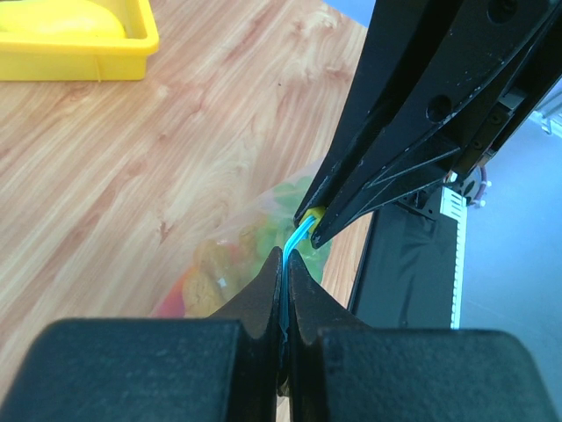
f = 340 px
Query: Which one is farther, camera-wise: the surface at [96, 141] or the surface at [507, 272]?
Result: the surface at [507, 272]
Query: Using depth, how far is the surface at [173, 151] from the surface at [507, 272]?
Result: around 45.4 cm
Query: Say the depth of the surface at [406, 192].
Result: around 17.2 cm
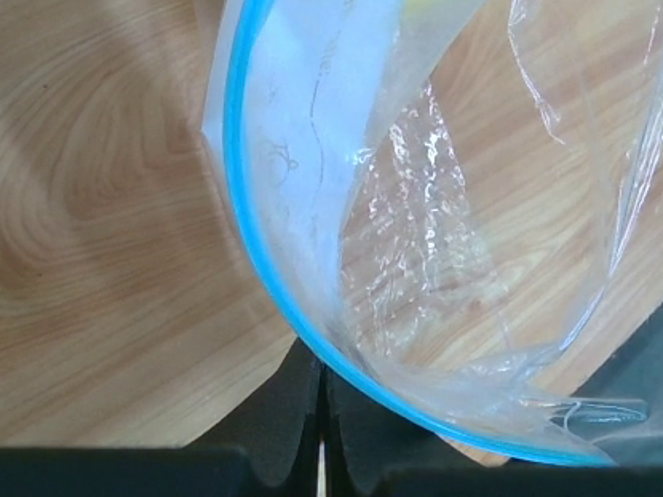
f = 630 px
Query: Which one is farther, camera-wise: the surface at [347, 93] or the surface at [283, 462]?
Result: the surface at [347, 93]
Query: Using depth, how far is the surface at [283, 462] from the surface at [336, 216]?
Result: around 11.2 cm
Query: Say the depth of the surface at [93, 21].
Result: around 13.2 cm
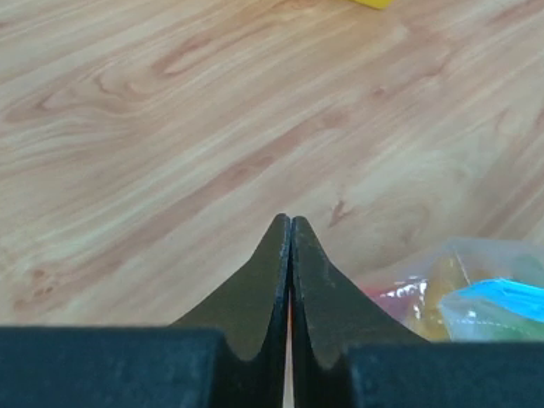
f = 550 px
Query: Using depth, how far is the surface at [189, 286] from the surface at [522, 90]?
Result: around 33.1 cm
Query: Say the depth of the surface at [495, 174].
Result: around 42.7 cm
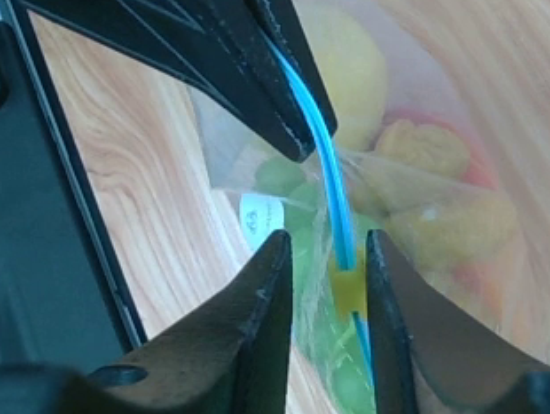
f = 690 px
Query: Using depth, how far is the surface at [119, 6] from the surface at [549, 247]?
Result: around 22.9 cm
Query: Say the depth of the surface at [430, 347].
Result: around 8.4 cm
